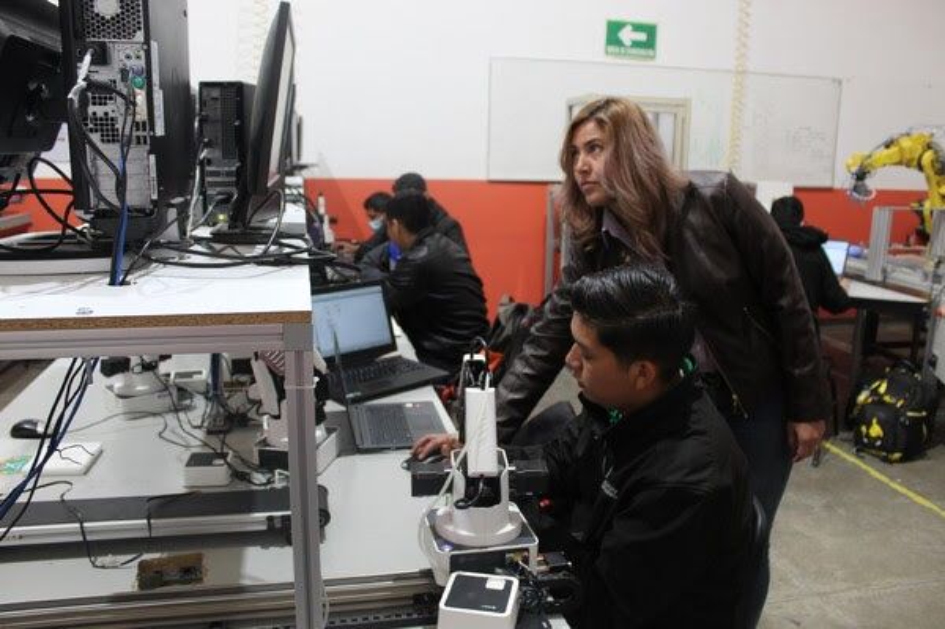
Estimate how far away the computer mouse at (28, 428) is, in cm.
185.2
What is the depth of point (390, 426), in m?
1.970
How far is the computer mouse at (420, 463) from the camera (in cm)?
155.4
